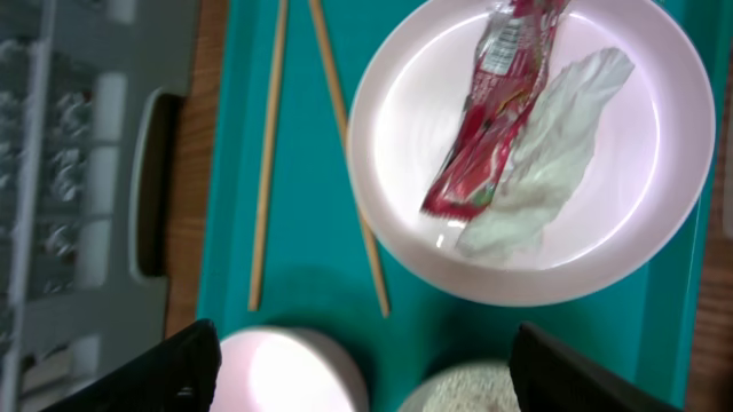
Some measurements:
Q1. Facing the lens head-on, would the red wrapper at column 515, row 45 be off to your right or left?
A1. Left

Q2. For a narrow frame that holds only half the photo, left or right, which half should go in so the red wrapper at column 515, row 45 is included?
A2. Right

Q3. After the wrist spins the camera 180 degrees about its viewing axis, where does the teal tray at column 627, row 325 appear, right or left?
A3. Left

Q4. Suppose two copies of the teal tray at column 627, row 325 slid sideways at the same speed in opposite directions. Which way, left or right, is the one that exits the photo first going?
A4. Right

